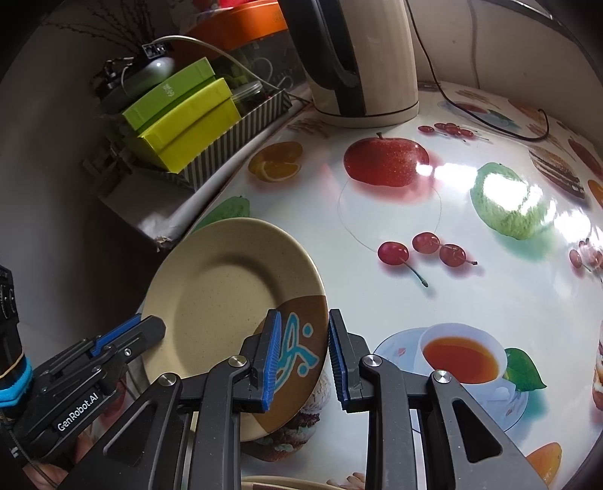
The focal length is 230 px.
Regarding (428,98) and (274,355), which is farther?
(428,98)

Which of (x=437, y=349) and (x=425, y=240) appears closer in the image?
(x=437, y=349)

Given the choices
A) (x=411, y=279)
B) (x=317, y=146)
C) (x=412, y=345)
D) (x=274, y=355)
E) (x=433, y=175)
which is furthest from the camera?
(x=317, y=146)

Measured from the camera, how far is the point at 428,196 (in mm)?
159

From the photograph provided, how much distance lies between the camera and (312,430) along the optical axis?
0.339ft

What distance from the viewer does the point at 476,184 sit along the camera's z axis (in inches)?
5.90

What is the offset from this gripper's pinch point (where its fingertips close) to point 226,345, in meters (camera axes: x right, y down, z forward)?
(-0.048, 0.019, 0.003)

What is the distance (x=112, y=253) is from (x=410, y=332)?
0.975 metres

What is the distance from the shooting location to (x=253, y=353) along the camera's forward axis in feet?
0.280

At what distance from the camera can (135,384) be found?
150mm

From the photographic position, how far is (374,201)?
0.172m

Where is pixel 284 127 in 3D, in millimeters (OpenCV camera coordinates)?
(-23, -179, 286)

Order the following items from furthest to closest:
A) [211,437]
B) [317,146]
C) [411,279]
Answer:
[317,146] > [411,279] > [211,437]

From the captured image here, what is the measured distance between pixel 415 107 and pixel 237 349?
31.0 centimetres

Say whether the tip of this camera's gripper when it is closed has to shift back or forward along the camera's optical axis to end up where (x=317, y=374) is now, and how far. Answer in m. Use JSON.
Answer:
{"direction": "back", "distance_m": 0.031}

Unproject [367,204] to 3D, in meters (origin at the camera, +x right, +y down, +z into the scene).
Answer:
(0.051, -0.040, 0.172)

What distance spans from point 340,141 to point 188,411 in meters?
0.260

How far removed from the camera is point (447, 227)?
0.141m

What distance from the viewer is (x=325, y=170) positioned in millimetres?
208

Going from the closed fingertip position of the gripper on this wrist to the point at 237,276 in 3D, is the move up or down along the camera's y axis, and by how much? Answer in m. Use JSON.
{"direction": "up", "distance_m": 0.023}

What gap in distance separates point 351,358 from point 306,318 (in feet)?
0.134

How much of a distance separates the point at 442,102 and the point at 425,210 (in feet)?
0.756

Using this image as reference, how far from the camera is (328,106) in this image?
23.3 centimetres

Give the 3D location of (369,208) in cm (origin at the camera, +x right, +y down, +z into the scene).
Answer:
(5.2, -3.7, 17.0)

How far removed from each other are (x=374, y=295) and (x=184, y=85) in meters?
0.358

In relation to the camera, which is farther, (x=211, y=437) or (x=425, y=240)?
(x=425, y=240)

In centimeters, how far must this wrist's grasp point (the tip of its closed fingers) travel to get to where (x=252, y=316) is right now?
3.1
